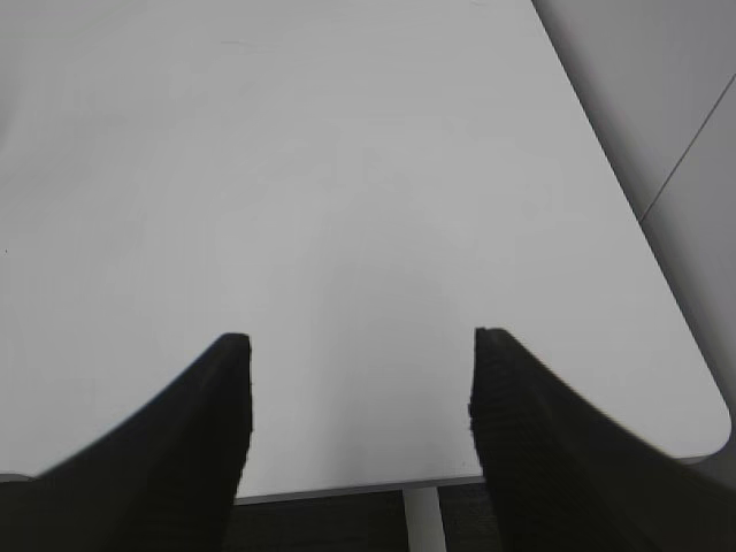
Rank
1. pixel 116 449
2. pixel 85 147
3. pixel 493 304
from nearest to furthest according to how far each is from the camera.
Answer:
pixel 116 449, pixel 493 304, pixel 85 147

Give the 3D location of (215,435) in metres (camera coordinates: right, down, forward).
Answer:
(-0.026, 0.030, 0.094)

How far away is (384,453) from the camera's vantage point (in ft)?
1.13

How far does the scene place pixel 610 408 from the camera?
370 millimetres

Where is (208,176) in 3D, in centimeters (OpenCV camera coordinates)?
(-13.2, -6.4, 46.3)

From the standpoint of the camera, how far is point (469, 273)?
1.393 ft

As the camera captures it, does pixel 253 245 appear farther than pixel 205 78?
No

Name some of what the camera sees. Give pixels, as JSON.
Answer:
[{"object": "white leg", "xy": [420, 519]}]

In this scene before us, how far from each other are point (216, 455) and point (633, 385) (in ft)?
1.16

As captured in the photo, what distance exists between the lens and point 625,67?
51.8 cm

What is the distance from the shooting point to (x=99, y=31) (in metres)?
0.56

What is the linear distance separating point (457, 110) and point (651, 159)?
174 millimetres

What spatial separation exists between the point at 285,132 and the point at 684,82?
0.32 m

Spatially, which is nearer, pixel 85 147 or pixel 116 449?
pixel 116 449

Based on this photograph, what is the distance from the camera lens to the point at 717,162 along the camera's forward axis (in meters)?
0.41

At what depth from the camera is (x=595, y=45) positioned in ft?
1.86

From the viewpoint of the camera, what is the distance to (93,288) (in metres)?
0.40

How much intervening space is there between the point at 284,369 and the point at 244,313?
5.2 cm
